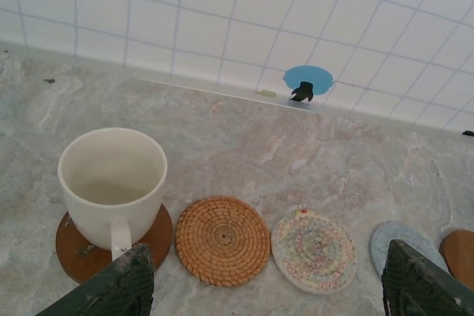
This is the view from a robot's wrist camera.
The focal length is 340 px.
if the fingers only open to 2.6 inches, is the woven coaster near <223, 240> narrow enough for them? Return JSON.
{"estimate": false}
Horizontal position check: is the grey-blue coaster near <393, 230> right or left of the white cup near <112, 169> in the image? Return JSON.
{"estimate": "right"}
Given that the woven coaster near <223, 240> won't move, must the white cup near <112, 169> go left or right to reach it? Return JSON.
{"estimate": "right"}
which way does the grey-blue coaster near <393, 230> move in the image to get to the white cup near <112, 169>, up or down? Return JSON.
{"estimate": "up"}
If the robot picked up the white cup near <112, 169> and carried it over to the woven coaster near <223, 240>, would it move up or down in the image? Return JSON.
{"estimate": "down"}
